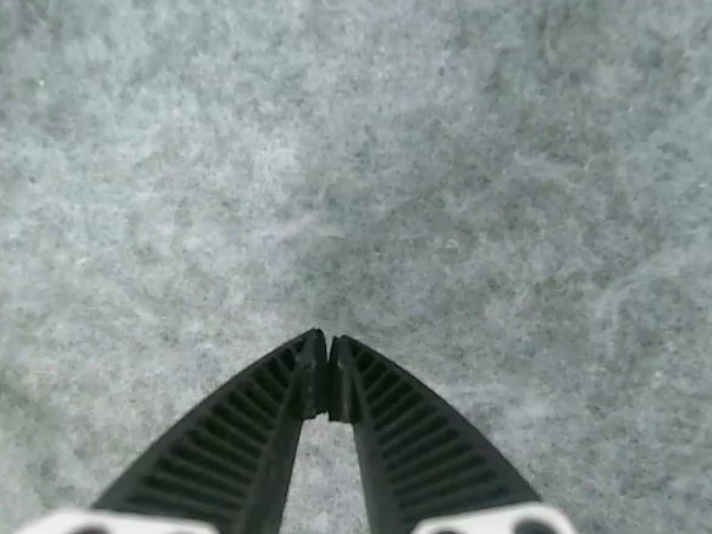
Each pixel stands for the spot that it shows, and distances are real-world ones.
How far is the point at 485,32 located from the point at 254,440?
0.095 metres

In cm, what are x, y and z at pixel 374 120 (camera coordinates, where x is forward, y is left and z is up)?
(12.2, -0.4, 3.2)

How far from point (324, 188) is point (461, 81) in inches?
1.50

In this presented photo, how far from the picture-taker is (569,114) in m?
0.121

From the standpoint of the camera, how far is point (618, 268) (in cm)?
12.5

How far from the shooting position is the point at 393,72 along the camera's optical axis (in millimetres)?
121

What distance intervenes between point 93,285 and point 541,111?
0.356 feet

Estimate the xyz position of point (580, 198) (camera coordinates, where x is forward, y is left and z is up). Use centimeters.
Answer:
(12.3, -5.0, 1.5)

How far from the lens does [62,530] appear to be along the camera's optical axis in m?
0.071

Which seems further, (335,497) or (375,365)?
(335,497)

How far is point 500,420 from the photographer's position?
0.430 feet

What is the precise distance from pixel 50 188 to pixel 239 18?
57mm

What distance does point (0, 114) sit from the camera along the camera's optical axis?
0.124m

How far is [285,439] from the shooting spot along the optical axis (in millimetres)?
100

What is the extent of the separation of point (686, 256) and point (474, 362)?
5.3 centimetres

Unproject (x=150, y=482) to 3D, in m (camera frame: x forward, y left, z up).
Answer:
(0.085, 0.031, -0.032)

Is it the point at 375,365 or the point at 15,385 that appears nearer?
the point at 375,365

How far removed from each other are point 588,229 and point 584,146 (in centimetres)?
1.8

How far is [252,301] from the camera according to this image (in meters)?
0.128

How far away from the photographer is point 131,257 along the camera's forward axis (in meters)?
0.128
